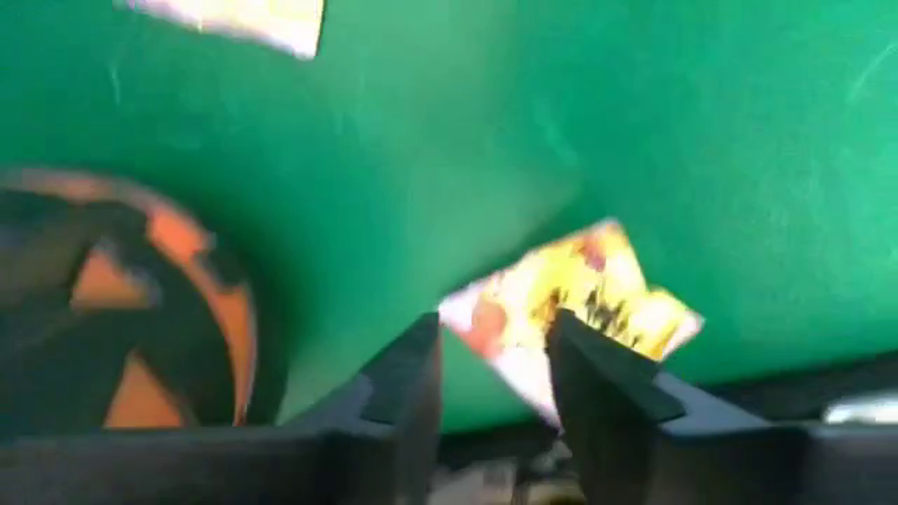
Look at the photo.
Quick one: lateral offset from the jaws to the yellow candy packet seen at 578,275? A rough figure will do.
right: 33 mm
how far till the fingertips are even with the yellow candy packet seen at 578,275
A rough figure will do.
55 mm
